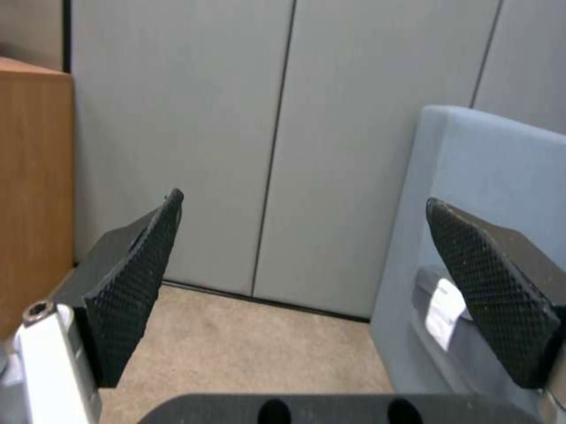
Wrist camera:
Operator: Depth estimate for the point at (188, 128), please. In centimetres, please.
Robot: The camera is separated from the point at (188, 128) by 80.5 cm.
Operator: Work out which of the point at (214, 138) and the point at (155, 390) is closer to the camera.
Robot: Looking at the point at (214, 138) and the point at (155, 390), the camera sits closer to the point at (155, 390).
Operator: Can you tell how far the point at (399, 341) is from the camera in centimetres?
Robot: The estimated depth of the point at (399, 341) from the camera is 74.5 cm.
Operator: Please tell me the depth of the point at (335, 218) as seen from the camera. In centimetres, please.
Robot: Along the camera's viewing axis, the point at (335, 218) is 88.8 cm out.
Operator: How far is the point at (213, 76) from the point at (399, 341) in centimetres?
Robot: From the point at (213, 76) to the point at (399, 341) it is 72.6 cm.
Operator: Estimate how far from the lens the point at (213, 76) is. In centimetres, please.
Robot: Relative to the camera, the point at (213, 76) sits at a depth of 78.2 cm.
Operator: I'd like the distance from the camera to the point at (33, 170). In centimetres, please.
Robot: From where the picture was taken, the point at (33, 170) is about 64.9 cm away.
